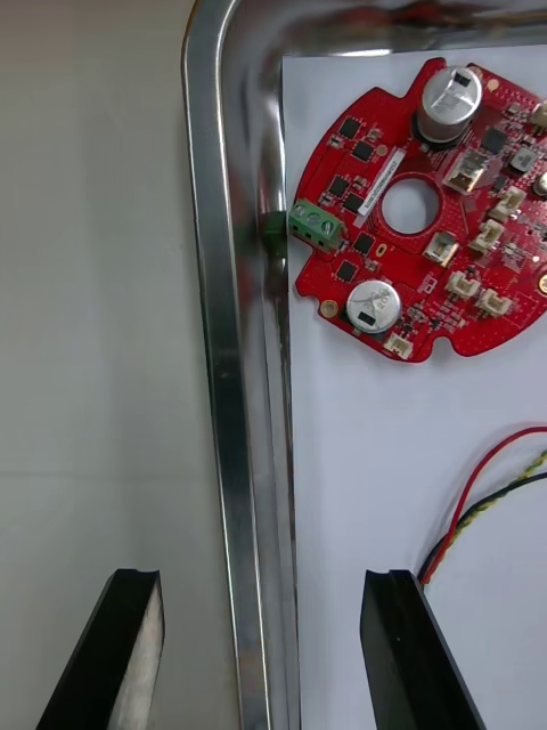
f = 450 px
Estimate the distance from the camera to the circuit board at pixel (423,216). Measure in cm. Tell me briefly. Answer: It's 14.8 centimetres away.
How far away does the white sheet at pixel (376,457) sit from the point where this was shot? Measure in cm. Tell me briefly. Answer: 16.8 centimetres.
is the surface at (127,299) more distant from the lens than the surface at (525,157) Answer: Yep
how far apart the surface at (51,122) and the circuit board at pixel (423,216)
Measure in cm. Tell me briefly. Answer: I'd say 13.2 centimetres.
